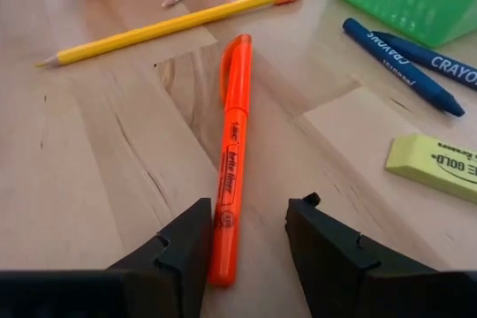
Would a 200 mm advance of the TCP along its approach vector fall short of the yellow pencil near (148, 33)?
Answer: no
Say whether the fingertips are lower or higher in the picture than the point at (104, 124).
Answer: lower
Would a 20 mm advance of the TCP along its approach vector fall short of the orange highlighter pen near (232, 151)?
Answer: no
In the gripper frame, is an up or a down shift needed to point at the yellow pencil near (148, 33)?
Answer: up
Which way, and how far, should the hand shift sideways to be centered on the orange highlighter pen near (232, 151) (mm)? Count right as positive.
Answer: -9
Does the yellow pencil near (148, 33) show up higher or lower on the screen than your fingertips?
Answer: higher
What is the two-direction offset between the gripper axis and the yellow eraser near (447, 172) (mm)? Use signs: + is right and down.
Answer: (+72, -14)
